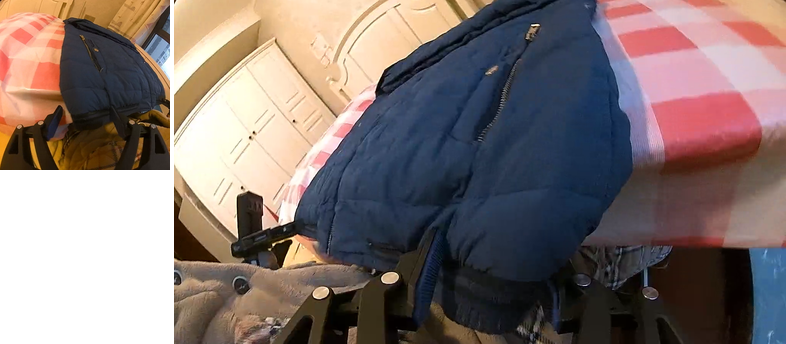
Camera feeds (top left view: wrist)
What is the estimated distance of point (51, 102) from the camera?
0.320 feet

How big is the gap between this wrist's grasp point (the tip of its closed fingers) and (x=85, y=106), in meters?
0.037

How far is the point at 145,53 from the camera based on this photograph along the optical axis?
57.9 cm

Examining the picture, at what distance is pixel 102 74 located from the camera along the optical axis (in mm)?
139

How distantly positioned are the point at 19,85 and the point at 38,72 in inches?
1.44

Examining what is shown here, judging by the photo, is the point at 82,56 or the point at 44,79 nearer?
the point at 44,79

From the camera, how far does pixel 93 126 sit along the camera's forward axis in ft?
0.316

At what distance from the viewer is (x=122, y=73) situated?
165mm

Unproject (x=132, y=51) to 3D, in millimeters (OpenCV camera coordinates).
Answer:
(281, -203, 390)

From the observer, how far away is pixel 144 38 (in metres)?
0.832

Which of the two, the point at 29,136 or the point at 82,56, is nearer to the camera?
the point at 29,136

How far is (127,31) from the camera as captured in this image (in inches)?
28.72

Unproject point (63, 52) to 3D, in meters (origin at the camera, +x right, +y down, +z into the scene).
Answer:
(-0.043, -0.065, 0.148)

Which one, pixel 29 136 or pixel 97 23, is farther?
pixel 97 23

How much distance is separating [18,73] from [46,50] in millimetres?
80

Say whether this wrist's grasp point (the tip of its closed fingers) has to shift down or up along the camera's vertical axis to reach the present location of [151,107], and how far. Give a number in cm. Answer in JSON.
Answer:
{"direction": "down", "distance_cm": 3.1}

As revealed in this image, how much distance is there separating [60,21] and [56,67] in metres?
0.456

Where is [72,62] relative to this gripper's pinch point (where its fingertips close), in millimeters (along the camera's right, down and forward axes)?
(-24, -75, 3)

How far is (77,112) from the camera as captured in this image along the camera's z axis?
0.296 feet

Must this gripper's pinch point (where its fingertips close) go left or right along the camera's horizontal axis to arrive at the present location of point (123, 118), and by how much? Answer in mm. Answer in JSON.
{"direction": "right", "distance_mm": 40}

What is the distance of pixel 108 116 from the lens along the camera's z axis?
104mm

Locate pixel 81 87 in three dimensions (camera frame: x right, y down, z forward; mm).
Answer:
(-4, 3, 106)

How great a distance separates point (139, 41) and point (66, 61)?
129.7 cm

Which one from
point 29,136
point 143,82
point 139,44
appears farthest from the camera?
point 139,44

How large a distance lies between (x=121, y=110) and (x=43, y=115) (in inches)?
4.55

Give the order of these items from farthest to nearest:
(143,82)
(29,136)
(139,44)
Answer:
(139,44), (143,82), (29,136)

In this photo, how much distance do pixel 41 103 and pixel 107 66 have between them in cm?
14.2
